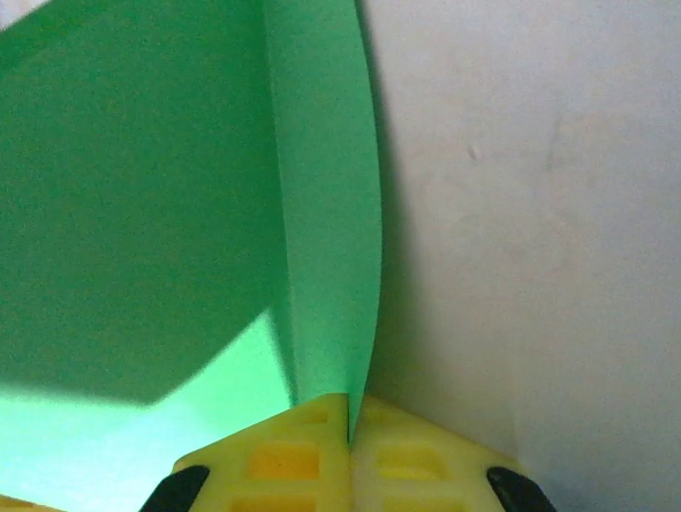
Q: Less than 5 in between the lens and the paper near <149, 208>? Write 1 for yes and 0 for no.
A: 1
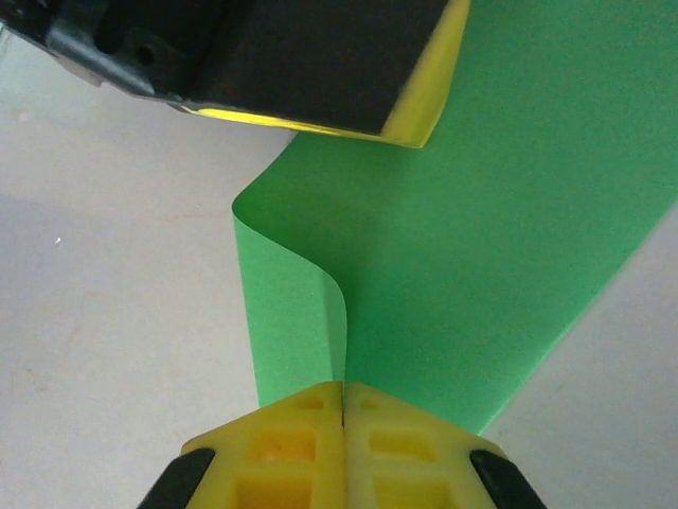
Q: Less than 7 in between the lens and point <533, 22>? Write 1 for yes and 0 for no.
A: 1
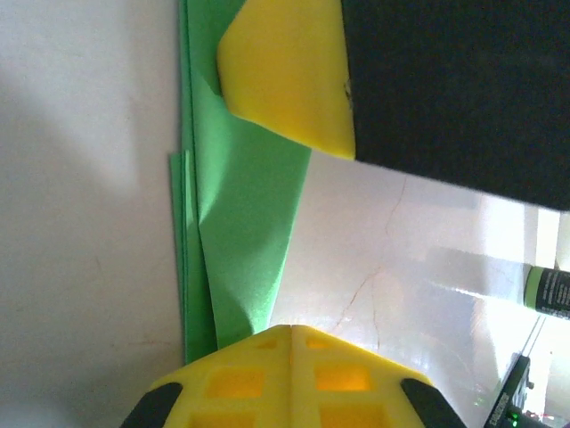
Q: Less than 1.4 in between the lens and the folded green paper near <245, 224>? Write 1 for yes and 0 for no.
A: 0
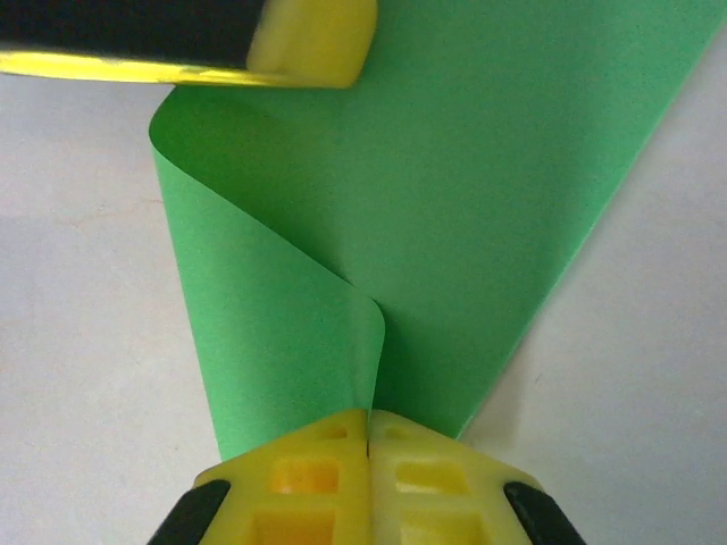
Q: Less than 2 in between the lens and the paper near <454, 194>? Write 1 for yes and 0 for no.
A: 0
